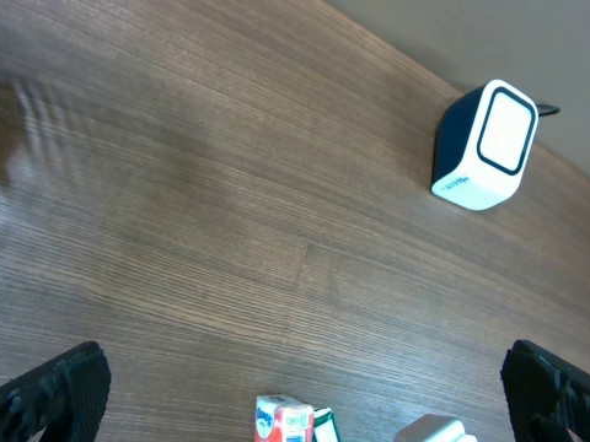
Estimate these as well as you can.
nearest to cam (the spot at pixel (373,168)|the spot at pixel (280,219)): the spot at pixel (280,219)
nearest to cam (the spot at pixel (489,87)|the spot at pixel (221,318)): the spot at pixel (221,318)
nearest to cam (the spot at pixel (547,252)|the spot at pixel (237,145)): the spot at pixel (237,145)
